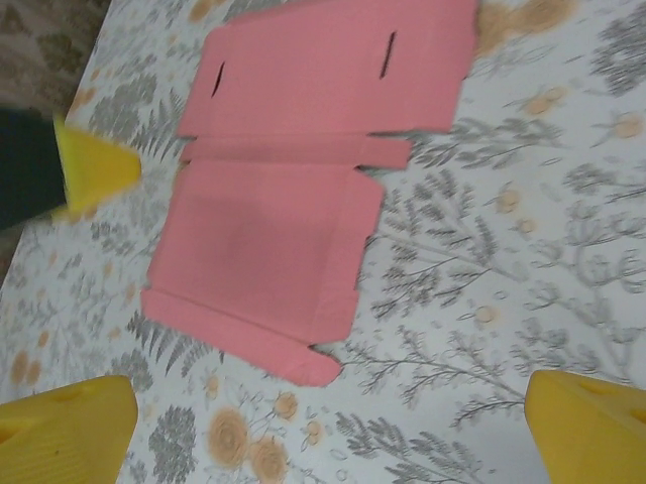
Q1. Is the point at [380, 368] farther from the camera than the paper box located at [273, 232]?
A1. No.

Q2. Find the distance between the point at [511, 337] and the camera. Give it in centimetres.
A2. 21.0 cm.

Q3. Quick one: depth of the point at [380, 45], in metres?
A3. 0.312 m.

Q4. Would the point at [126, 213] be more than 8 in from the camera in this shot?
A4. Yes.

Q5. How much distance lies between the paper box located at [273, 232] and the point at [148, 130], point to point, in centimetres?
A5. 26.2 cm.

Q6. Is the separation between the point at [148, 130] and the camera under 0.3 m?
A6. No.

